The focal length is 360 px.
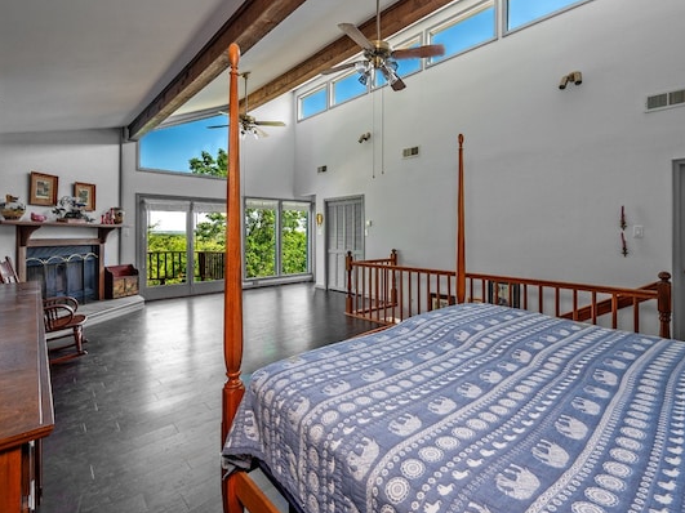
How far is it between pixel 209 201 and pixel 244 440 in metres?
6.94

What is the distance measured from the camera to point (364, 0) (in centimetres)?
407

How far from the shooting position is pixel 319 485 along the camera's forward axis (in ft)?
3.27

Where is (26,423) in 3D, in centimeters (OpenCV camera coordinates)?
(-68, 36, 83)

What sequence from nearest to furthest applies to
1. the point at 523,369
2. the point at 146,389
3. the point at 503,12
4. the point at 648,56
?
the point at 523,369 < the point at 146,389 < the point at 648,56 < the point at 503,12

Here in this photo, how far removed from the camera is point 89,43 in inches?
110

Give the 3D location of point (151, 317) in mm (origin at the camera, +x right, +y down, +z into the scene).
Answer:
(-2786, 897, 5482)

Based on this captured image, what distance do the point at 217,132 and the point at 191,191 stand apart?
135 cm

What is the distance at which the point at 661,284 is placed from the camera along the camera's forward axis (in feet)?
8.28

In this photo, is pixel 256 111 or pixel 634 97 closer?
pixel 634 97

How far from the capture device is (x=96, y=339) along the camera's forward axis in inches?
170

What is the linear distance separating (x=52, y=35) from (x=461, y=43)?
15.8ft

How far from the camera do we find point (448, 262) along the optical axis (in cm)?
540

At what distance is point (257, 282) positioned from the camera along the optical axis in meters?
8.16

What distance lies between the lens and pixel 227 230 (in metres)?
1.53

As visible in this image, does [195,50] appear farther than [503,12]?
No

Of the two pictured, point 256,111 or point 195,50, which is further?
point 256,111

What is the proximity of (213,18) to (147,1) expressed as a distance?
75 centimetres

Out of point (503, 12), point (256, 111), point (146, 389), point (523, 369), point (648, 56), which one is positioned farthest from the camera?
point (256, 111)

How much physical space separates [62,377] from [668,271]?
5734 mm

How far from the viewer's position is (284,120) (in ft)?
28.5

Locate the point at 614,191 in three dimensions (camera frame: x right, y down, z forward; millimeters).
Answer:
(3013, -722, 3739)

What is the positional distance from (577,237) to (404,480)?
423 cm
